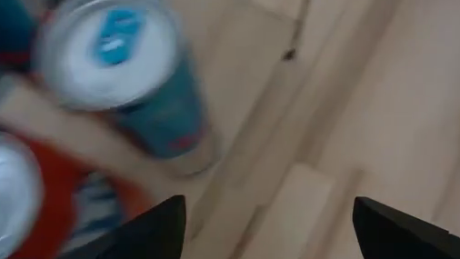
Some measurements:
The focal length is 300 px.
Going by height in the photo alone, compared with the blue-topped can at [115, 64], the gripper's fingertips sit lower.
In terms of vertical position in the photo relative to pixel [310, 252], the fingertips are further up.
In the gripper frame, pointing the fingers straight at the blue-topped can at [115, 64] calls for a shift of 59 millimeters to the left and 52 millimeters up.
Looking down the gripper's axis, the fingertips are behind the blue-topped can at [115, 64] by 14 millimeters.
